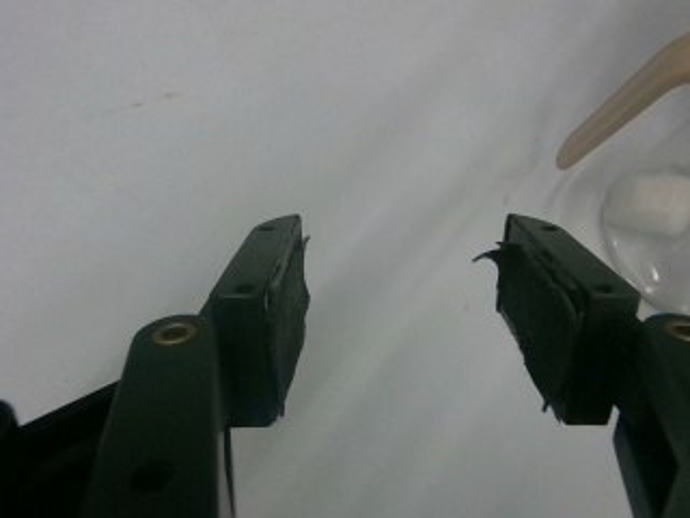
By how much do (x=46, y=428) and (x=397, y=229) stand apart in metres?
0.148

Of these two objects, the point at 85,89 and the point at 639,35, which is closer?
the point at 85,89

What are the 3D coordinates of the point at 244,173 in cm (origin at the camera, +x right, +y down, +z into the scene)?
(-4.2, -3.6, 19.8)

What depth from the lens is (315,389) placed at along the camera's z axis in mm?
172

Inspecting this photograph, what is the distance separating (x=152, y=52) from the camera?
213 mm

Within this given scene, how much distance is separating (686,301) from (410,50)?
0.565 ft

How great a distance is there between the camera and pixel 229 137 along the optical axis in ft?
0.665

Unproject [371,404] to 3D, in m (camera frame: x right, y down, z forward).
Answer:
(0.010, 0.054, 0.172)

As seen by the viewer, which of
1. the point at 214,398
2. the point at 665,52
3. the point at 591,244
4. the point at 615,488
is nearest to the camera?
the point at 214,398

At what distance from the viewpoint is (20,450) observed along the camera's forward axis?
2.50 inches

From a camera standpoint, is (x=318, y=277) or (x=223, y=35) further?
(x=223, y=35)

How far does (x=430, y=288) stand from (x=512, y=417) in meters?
0.058

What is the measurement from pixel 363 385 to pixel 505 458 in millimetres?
59

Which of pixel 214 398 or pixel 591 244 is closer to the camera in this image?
pixel 214 398

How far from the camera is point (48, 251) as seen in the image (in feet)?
0.591

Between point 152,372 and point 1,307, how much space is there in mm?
141

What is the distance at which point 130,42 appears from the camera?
21.4cm

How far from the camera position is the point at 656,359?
0.212ft

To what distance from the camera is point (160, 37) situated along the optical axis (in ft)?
0.708

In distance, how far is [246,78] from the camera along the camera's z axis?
0.699 ft

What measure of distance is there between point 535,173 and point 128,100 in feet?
0.603

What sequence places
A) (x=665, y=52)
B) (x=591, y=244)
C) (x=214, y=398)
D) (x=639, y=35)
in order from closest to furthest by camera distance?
1. (x=214, y=398)
2. (x=665, y=52)
3. (x=591, y=244)
4. (x=639, y=35)

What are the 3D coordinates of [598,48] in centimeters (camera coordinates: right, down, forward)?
(13.6, -11.3, 24.2)
